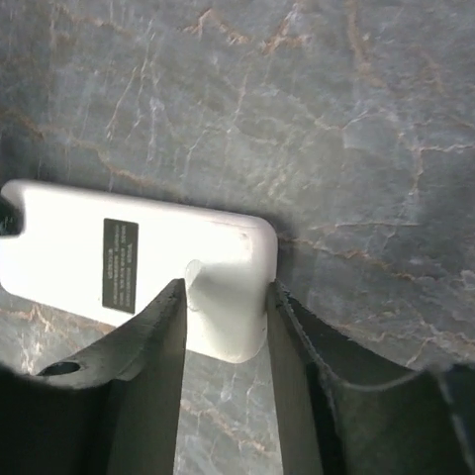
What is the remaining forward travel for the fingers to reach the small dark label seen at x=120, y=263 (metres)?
0.017m
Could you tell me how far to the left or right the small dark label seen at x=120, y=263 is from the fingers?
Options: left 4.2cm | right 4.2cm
left 4.2cm
